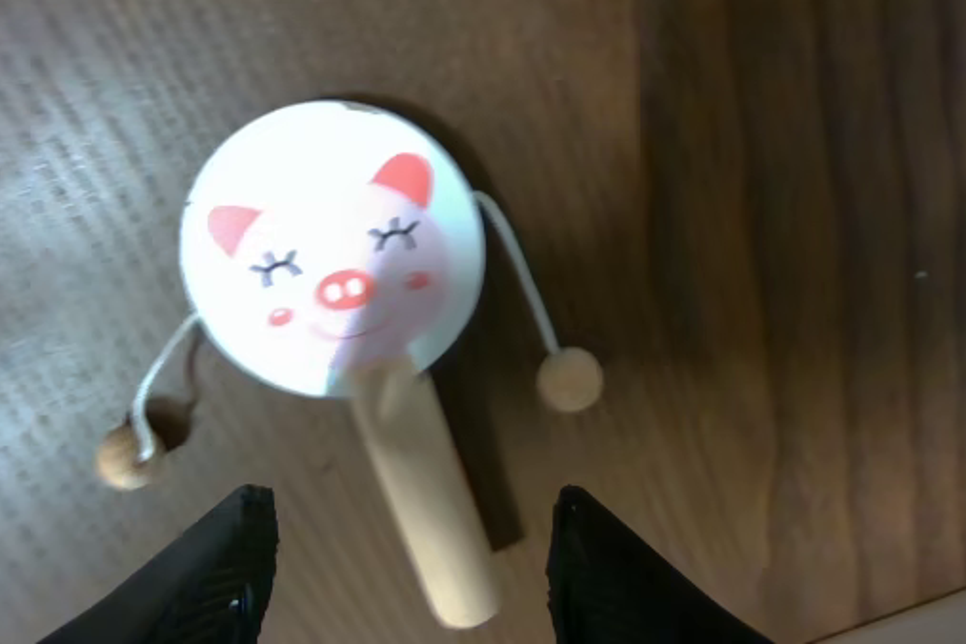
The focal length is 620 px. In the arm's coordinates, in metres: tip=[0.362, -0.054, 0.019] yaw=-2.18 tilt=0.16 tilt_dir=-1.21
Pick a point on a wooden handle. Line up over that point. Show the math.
Wooden handle: at (399, 412)
Spot straight below the gripper: (383, 437)
Gap right in the image ≈ 0.002 m
Gap up in the image ≈ 0.005 m
Image right, in the arm's axes = (cos(yaw), sin(yaw)) = (cos(-2.18), sin(-2.18)) = (-0.572, -0.820)
Image up, in the arm's axes = (-sin(yaw), cos(yaw)) = (0.820, -0.572)
Move = gap right × image right + gap up × image up = 0.002 × (-0.572, -0.820) + 0.005 × (0.820, -0.572) = (0.003, -0.004) m
Goal = tip + move = (0.362, -0.054) + (0.003, -0.004) = (0.365, -0.058) m
Length of the move = √(0.003² + (-0.004)²) = 0.005 m
Lined up to begin with (within 0.02 m)? 0.005 < 0.02, so yes
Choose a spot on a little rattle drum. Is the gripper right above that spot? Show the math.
Little rattle drum: at (334, 237)
Spot straight below the gripper: (383, 437)
Gap right in the image ≈ -0.009 m
Gap up in the image ≈ 0.039 m
Image right, in the arm's axes = (cos(yaw), sin(yaw)) = (cos(-2.18), sin(-2.18)) = (-0.572, -0.820)
Image up, in the arm's axes = (-sin(yaw), cos(yaw)) = (0.820, -0.572)
Move = gap right × image right + gap up × image up = -0.009 × (-0.572, -0.820) + 0.039 × (0.820, -0.572) = (0.037, -0.015) m
Goal = tip + move = (0.362, -0.054) + (0.037, -0.015) = (0.399, -0.069) m
Length of the move = √(0.037² + (-0.015)²) = 0.040 m
Lined up (within 0.02 m)? 0.040 ≥ 0.02, so no
